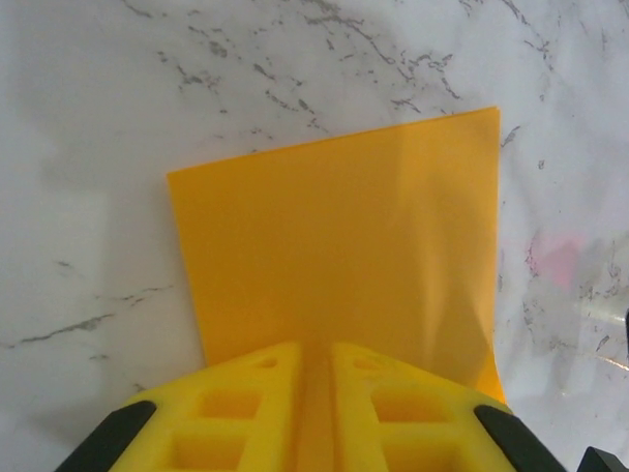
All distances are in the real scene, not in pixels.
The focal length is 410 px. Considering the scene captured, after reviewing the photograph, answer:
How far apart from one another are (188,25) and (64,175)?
3.1cm

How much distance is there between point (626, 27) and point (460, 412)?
172 mm

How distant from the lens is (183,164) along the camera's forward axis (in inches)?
2.74

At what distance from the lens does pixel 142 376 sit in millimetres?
73

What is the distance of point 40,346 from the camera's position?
0.062 metres

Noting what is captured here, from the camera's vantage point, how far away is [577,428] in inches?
8.37

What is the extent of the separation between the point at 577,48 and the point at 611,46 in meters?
0.027

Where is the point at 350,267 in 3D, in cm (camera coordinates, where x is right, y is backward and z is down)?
(0.8, -9.4, 0.7)

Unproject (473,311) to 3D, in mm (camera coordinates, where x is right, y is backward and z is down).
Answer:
(51, -130, 24)

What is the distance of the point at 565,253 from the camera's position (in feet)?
0.534

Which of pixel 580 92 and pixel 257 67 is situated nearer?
pixel 257 67

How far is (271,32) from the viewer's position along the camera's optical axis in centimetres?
7.4

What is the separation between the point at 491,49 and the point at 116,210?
0.345ft

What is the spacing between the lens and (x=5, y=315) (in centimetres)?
5.9

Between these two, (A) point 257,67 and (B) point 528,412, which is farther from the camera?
(B) point 528,412

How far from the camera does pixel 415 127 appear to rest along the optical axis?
0.100 m

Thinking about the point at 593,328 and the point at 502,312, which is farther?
the point at 593,328
